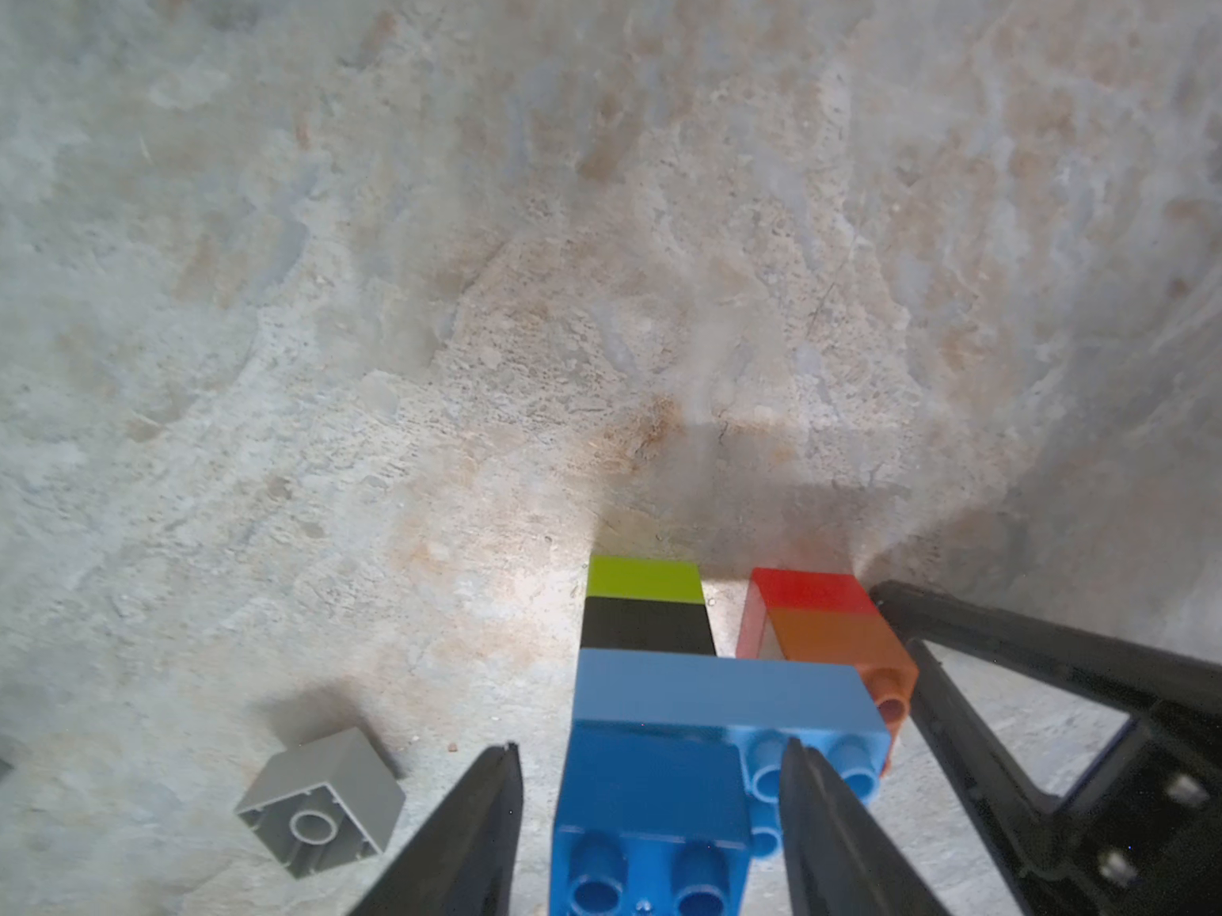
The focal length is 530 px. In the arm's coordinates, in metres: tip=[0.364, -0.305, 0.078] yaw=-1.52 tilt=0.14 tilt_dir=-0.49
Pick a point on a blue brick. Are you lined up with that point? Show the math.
Blue brick: at (649, 831)
Spot straight below the gripper: (651, 767)
Gap right in the image ≈ -0.001 m
Gap up in the image ≈ 0.004 m
Image right, in the arm's axes = (cos(yaw), sin(yaw)) = (cos(-1.52), sin(-1.52)) = (0.051, -0.999)
Image up, in the arm's axes = (-sin(yaw), cos(yaw)) = (0.999, 0.051)
Move = gap right × image right + gap up × image up = -0.001 × (0.051, -0.999) + 0.004 × (0.999, 0.051) = (0.004, 0.001) m
Target = tip + move = (0.364, -0.305) + (0.004, 0.001) = (0.368, -0.304) m
Distance to move = √(0.004² + 0.001²) = 0.004 m
Lined up (within 0.02 m)? 0.004 < 0.02, so yes
